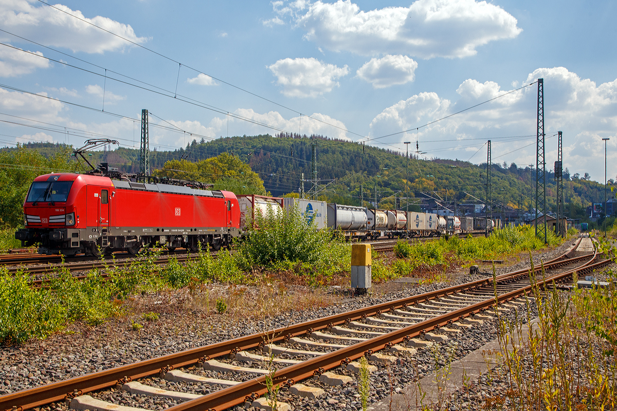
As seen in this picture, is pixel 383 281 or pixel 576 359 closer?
pixel 576 359

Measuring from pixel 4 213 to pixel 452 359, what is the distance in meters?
35.1

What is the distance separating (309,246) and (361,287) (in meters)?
3.45

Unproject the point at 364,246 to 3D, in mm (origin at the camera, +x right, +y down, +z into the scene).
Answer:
(1442, 1070, 11406)

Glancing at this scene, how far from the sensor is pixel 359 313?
8.48 metres

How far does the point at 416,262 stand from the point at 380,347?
11.9 m

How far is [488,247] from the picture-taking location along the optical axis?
83.8ft

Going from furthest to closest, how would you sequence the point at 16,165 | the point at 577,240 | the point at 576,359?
the point at 577,240 → the point at 16,165 → the point at 576,359

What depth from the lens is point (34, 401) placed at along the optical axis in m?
4.33

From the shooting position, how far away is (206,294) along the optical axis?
31.9 ft

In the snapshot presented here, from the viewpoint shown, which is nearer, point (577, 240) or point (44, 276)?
point (44, 276)

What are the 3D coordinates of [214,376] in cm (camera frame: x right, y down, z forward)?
(-114, 206, 531)

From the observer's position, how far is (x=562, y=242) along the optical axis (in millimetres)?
42438

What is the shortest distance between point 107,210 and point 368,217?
26.8 m

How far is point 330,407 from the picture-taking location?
4461 mm

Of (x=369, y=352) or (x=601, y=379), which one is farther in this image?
(x=369, y=352)

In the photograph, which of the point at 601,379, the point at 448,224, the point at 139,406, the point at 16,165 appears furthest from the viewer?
the point at 448,224

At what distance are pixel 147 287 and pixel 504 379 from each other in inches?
311

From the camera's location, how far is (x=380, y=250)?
79.6 feet

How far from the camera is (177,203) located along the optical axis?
21375 millimetres

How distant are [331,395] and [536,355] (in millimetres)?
2145

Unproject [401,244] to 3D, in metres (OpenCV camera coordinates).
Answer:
(4.39, 1.83, 20.77)

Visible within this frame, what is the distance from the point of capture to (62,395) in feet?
14.8
